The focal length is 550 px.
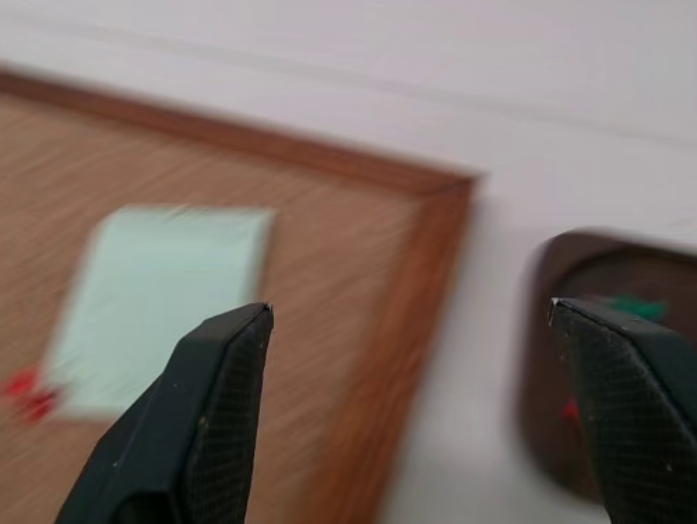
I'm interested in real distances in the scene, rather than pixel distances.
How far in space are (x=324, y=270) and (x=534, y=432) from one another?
7.7 cm

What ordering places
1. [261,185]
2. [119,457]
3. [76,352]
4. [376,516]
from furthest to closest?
[261,185] > [76,352] > [376,516] > [119,457]

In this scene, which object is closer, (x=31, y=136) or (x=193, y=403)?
(x=193, y=403)

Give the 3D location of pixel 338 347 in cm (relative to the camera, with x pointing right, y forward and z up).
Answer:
(-0.3, 15.7, -2.4)

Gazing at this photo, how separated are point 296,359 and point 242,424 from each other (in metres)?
0.075

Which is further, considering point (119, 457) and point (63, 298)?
point (63, 298)

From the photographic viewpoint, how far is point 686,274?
176 millimetres

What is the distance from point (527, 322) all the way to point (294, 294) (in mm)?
71

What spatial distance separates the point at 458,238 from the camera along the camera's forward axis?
7.01 inches

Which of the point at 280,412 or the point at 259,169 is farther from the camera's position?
the point at 259,169

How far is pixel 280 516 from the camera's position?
0.419 ft

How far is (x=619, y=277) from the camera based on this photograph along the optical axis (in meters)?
0.175

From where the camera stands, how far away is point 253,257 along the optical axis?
17.6 centimetres

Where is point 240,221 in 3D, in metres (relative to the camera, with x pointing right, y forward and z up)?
(-0.036, 0.185, 0.013)

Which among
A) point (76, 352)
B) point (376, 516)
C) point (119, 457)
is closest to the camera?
point (119, 457)

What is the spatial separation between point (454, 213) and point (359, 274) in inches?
1.58

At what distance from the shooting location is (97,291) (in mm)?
168

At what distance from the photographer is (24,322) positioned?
0.161m

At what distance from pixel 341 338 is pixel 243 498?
80 mm

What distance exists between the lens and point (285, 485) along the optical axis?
0.132 m

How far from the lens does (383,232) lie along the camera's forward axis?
18.3cm

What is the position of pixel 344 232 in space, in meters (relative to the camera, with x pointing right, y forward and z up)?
(-0.002, 0.183, 0.010)
